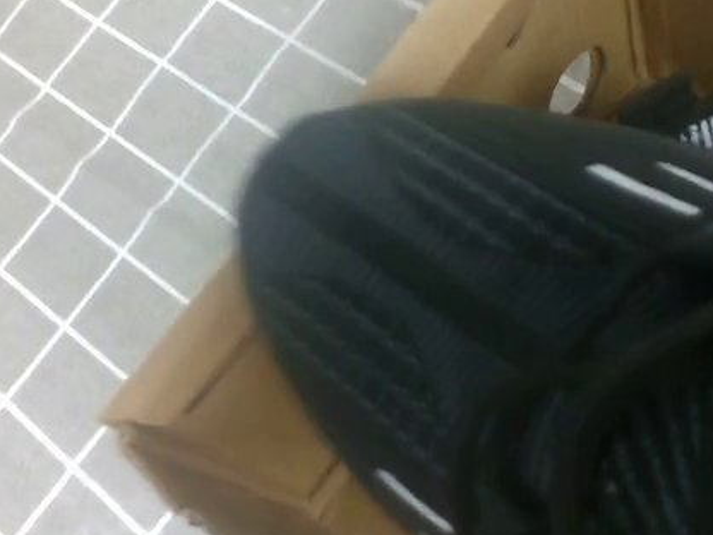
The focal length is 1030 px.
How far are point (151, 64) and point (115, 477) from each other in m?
0.192

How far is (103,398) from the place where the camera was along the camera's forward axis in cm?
42.0

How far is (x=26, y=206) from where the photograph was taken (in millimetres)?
475

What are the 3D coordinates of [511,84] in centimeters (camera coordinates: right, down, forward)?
(4.8, -5.6, 32.0)

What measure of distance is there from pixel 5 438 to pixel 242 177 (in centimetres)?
14.6

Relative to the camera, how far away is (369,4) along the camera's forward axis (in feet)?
1.484

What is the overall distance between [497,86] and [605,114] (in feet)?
0.277

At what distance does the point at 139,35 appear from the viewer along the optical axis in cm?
49.2

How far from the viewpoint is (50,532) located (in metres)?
0.405

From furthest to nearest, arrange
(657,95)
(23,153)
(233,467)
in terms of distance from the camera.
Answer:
(23,153) > (233,467) > (657,95)

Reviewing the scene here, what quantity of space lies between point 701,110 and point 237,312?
130 millimetres

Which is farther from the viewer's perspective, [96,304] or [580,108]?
[96,304]

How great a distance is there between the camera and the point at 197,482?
0.902 ft

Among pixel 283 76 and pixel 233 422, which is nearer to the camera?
pixel 233 422

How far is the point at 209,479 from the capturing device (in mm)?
287

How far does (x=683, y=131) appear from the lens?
0.866ft

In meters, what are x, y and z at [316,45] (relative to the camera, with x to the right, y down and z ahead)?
(-0.017, -0.096, 0.454)

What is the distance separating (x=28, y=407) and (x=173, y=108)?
14.5 centimetres

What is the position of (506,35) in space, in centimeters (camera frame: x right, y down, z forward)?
(4.3, -6.6, 29.5)

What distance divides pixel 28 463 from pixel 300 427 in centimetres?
15.8

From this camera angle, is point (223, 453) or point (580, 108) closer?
point (223, 453)

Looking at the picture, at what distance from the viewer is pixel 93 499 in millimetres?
404

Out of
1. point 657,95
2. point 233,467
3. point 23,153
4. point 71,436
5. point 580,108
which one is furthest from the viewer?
point 23,153
